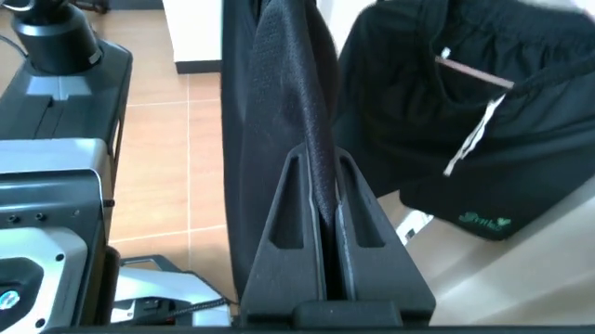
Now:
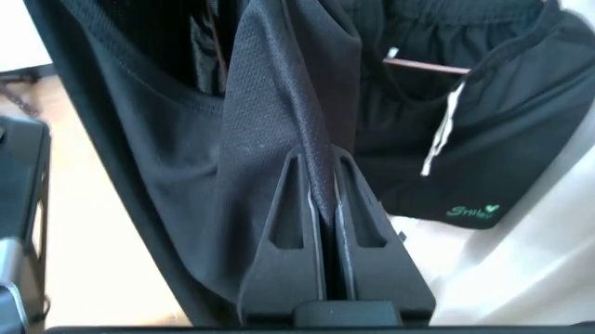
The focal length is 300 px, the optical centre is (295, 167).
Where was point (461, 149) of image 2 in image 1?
[486, 159]
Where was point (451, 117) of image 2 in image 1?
[484, 125]
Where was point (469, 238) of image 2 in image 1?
[475, 246]
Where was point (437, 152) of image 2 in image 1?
[463, 156]
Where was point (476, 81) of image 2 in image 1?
[518, 97]
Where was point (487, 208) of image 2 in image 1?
[499, 220]
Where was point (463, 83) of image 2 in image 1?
[503, 96]
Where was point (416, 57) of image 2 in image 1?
[468, 62]
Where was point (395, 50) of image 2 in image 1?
[448, 51]
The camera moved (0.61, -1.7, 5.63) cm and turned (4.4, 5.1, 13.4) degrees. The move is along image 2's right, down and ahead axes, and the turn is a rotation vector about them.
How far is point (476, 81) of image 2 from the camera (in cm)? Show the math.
Same point in image 1: (518, 97)
Lens distortion: small
Without the rotation = (518, 97) rotated by (-4.4, -5.1, -13.4) degrees = (458, 81)
Shift in x = 458 - 476 = -18 px
Pixels from centre = 458 - 295 = 163 px
Depth = (focal length · move right - pixels from centre · move ahead) / shift = (300 · 0.61 - 163 · 5.63) / (-18) = (183 - 917.69) / (-18) = -734.69 / (-18) = 40.8 cm
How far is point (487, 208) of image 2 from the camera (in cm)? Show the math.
Same point in image 1: (499, 220)
Lens distortion: small
Without the rotation = (499, 220) rotated by (-4.4, -5.1, -13.4) degrees = (473, 196)
Shift in x = 473 - 487 = -14 px
Pixels from centre = 473 - 295 = 178 px
Depth = (focal length · move right - pixels from centre · move ahead) / shift = (300 · 0.61 - 178 · 5.63) / (-14) = (183 - 1002.14) / (-14) = -819.14 / (-14) = 58.5 cm
